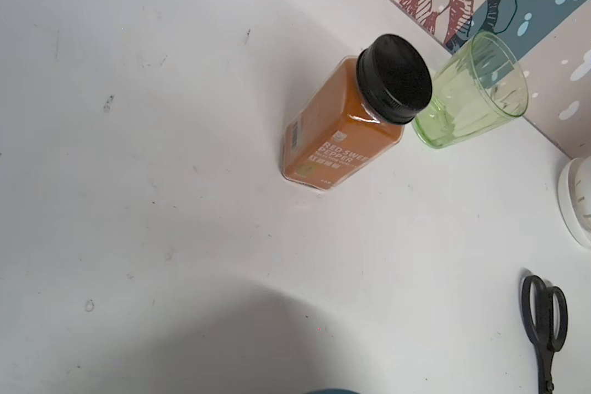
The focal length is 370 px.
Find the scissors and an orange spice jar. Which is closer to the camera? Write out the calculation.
Scissors: at (543, 319), depth ~ 38.1 cm
Orange spice jar: at (374, 93), depth ~ 19.3 cm
Comparison: 19.3 < 38.1
Closer to the camera: orange spice jar
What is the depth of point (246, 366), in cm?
22.5
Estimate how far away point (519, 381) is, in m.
0.352
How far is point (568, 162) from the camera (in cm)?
51.4
